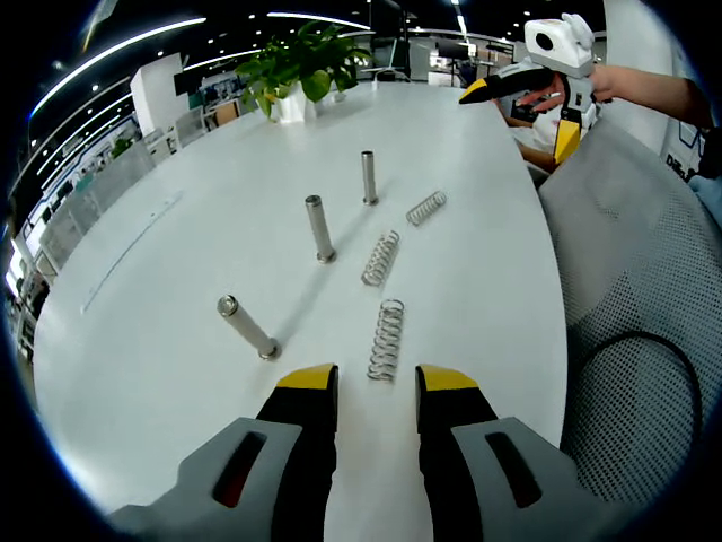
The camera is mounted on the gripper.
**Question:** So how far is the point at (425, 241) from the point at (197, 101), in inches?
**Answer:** 155.4 in

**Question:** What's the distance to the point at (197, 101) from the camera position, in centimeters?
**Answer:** 213.7 cm

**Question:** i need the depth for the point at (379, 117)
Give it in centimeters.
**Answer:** 52.5 cm

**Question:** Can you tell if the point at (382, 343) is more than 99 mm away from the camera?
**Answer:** yep

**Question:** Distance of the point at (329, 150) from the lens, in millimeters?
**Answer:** 372 mm

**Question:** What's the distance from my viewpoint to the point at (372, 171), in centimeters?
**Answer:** 22.2 cm

